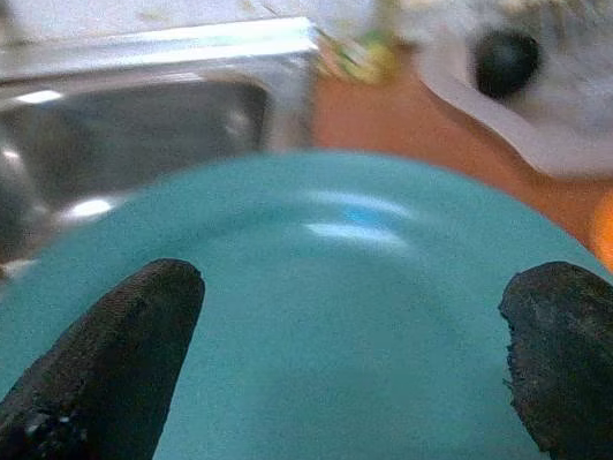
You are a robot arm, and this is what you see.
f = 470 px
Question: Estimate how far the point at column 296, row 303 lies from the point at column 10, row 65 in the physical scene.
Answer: From the point at column 10, row 65 to the point at column 296, row 303 it is 54.5cm.

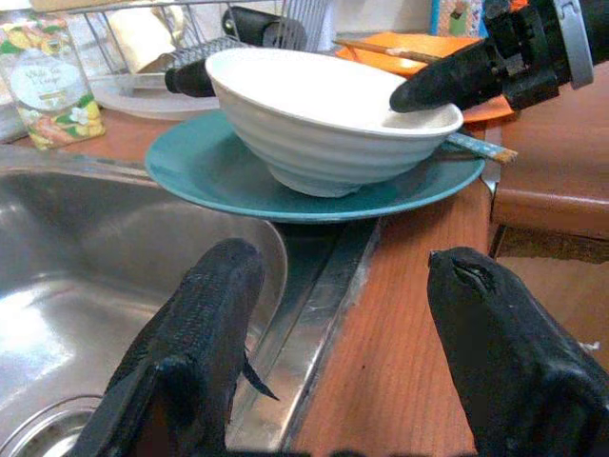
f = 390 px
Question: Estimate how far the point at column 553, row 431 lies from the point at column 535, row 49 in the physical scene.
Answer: From the point at column 535, row 49 to the point at column 553, row 431 it is 22.4cm.

